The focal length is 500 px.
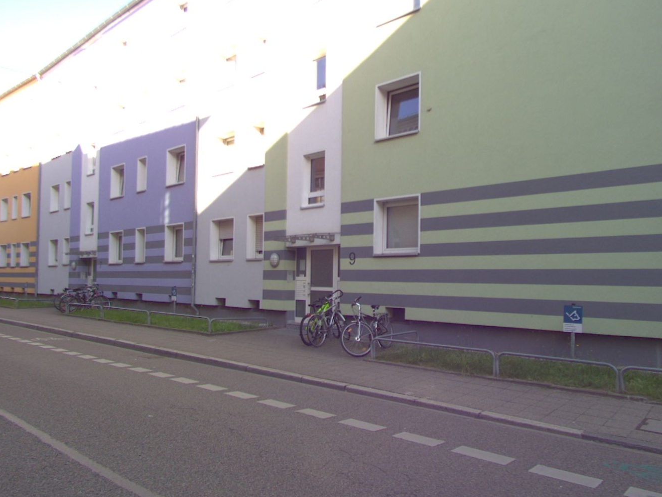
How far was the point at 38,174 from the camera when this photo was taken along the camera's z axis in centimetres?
2798

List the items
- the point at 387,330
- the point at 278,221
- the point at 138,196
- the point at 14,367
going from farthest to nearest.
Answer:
the point at 138,196 → the point at 278,221 → the point at 387,330 → the point at 14,367

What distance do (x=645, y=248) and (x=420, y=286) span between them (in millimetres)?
4385

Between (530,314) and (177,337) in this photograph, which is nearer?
(530,314)

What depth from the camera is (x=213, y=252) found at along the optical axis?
1668 centimetres

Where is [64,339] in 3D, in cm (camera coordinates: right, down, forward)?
(-728, 242, 1370)

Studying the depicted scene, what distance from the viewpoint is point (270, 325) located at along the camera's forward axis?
1440cm

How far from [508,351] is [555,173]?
11.3 feet

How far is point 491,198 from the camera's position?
1015 centimetres

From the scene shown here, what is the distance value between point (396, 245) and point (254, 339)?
4.17 m

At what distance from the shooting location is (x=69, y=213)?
24.7 m

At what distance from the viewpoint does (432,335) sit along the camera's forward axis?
1100 centimetres

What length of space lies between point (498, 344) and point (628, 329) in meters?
2.40

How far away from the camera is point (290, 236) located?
14.1 meters

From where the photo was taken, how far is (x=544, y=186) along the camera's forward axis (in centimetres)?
941

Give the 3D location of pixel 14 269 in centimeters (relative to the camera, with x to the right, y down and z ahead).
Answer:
(-1849, 122, 2942)

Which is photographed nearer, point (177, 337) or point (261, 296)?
point (177, 337)

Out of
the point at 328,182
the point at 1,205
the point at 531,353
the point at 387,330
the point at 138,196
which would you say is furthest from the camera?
the point at 1,205

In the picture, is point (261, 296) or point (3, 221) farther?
point (3, 221)

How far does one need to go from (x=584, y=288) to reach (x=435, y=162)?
4018 millimetres

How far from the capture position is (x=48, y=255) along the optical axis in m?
26.4

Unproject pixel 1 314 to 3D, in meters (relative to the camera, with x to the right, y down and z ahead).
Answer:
(-13.33, 2.62, 20.31)

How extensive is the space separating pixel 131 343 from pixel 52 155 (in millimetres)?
19168
